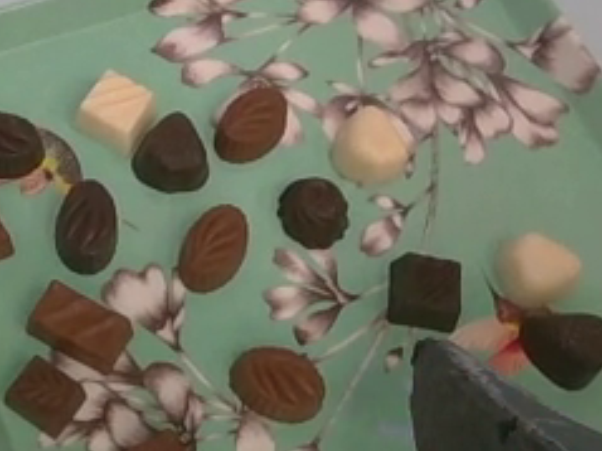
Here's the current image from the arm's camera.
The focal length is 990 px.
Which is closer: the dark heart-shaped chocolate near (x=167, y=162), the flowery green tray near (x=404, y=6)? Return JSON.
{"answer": "dark heart-shaped chocolate"}
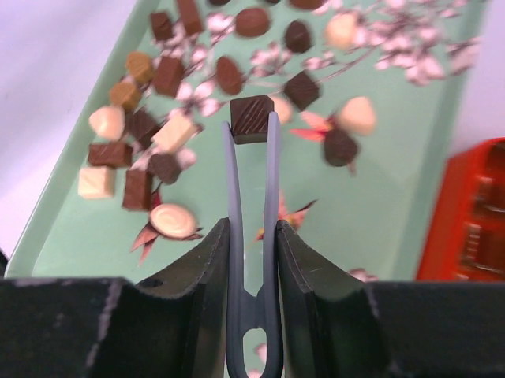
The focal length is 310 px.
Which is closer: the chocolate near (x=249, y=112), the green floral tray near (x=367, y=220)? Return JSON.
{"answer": "chocolate"}
